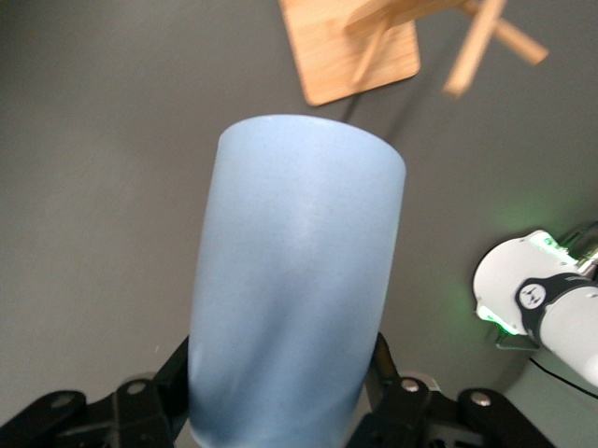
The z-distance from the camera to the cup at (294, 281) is 10.7 cm.
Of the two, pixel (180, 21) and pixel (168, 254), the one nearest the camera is pixel (180, 21).
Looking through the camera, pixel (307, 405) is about 10.8 cm away.
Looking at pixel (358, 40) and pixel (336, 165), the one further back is pixel (358, 40).
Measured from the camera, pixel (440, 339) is 68.3 cm away.
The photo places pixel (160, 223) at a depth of 51.4 cm.
